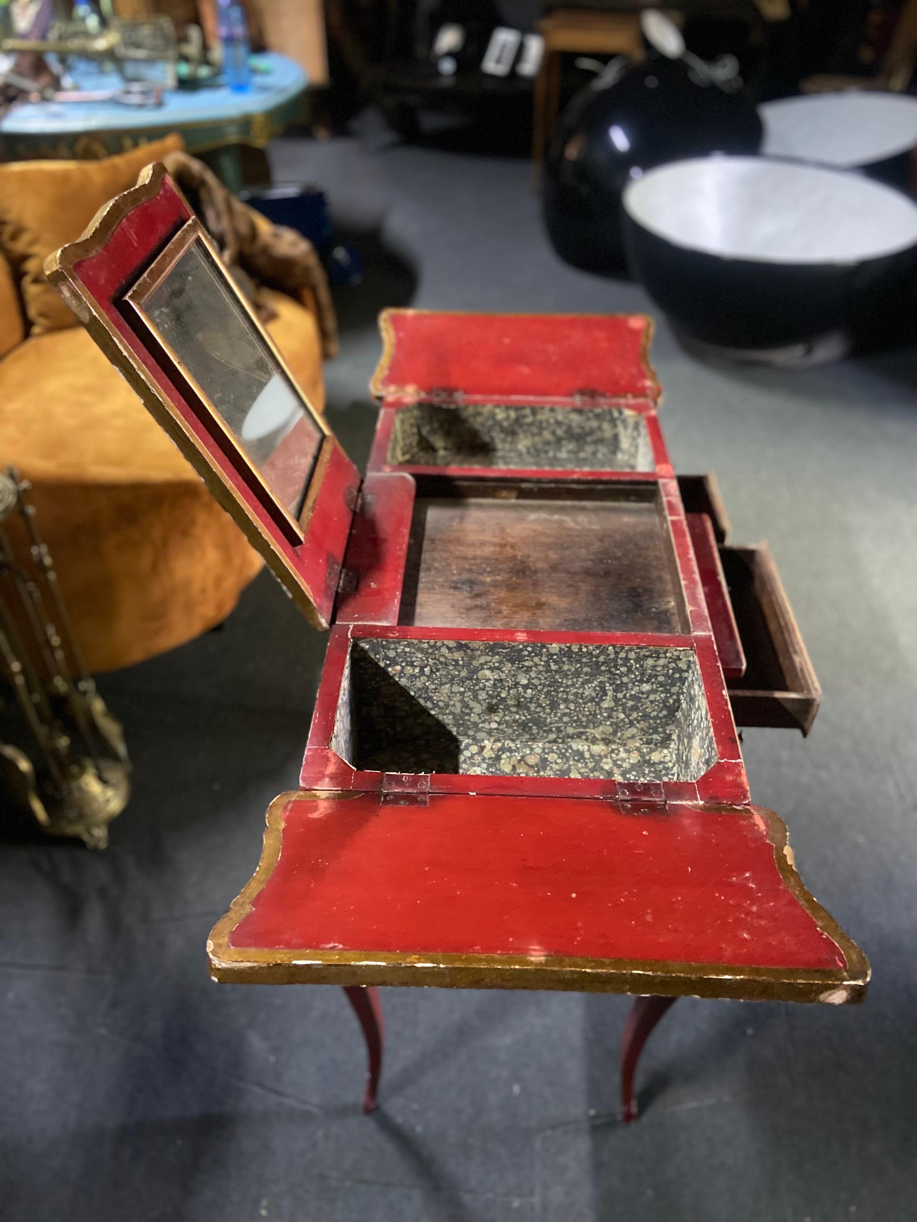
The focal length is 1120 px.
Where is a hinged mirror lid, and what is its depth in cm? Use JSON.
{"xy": [214, 382], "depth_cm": 91.5}
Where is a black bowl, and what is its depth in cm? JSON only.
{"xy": [630, 149], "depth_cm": 259.8}
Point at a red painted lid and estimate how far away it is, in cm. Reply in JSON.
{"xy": [536, 886], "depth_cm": 80.1}
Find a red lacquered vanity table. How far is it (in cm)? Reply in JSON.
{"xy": [488, 658], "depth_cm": 99.6}
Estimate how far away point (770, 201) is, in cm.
250.0
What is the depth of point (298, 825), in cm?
84.6
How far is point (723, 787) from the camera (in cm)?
86.3
